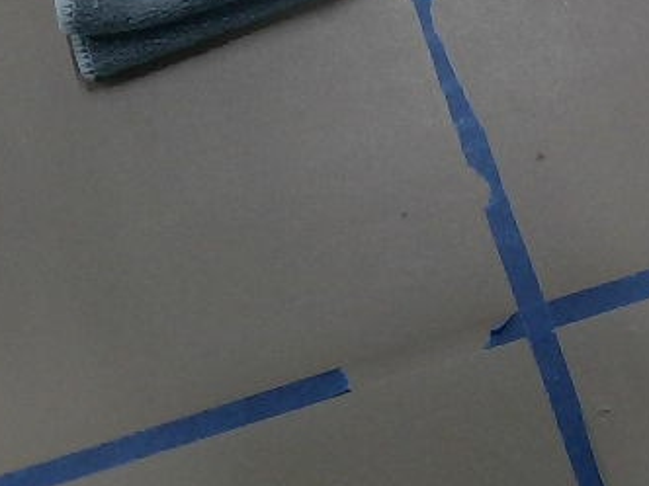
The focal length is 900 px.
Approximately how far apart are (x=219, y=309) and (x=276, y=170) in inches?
2.28

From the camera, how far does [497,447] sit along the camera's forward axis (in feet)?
1.037

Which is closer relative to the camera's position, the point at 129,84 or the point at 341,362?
the point at 341,362

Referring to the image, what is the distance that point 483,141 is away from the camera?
339 millimetres

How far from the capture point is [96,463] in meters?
0.340

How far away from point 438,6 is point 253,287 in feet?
0.432

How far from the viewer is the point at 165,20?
35.6 centimetres

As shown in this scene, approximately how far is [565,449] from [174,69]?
211 millimetres

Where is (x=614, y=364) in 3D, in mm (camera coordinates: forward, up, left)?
(315, -43, -102)

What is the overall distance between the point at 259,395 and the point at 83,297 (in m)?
0.081

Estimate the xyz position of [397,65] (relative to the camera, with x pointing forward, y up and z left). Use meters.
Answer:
(0.352, 0.069, -0.029)

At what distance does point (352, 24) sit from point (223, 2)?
0.051m

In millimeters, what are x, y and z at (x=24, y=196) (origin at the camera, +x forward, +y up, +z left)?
(368, 19, 121)

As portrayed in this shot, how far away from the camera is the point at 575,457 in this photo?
1.019ft

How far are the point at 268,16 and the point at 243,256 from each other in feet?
0.325

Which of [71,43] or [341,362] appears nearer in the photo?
[341,362]

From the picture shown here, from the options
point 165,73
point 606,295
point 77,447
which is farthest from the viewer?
point 165,73

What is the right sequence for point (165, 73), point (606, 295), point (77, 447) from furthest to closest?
1. point (165, 73)
2. point (77, 447)
3. point (606, 295)

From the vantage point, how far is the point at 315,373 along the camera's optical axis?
333mm

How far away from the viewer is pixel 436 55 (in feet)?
1.147

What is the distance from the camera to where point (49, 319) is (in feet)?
1.165

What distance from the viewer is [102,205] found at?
1.185 feet

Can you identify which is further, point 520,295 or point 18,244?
point 18,244
